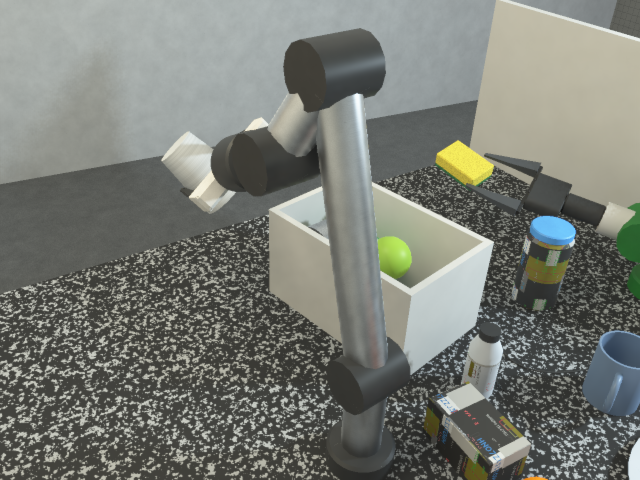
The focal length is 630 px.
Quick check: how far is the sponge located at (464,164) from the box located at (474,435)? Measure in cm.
~56.4 centimetres.
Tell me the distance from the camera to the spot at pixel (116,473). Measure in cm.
~80.7 centimetres.
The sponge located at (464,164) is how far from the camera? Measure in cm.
~119.4 centimetres.
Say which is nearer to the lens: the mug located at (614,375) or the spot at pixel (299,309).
The mug located at (614,375).
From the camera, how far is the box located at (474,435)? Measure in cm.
~79.1 centimetres.
